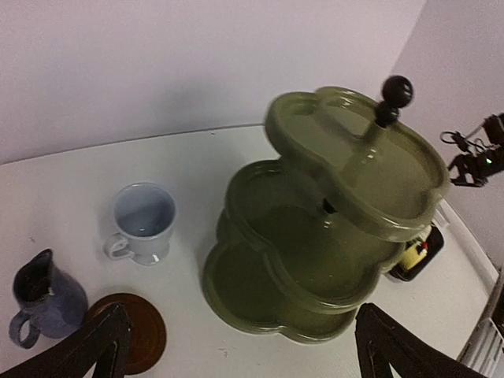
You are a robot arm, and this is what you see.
### Listing the dark blue mug at (51, 299) and the pale mug at (144, 213) by position from left to right, someone accidentally reversed the order. Which ended up first, the dark blue mug at (51, 299) or the pale mug at (144, 213)?
the pale mug

### Suppose the dark blue mug at (51, 299) gets carried past the pale mug at (144, 213) to its far side. Would it go right or left across the image?
right

### Before grasping, the arm should get the brown saucer at (147, 342) into the image centre. Should the camera yaw right or left?
left

### Discarding the one that sits higher in the picture, which of the dark blue mug at (51, 299) or the pale mug at (144, 213) is kept?
the dark blue mug

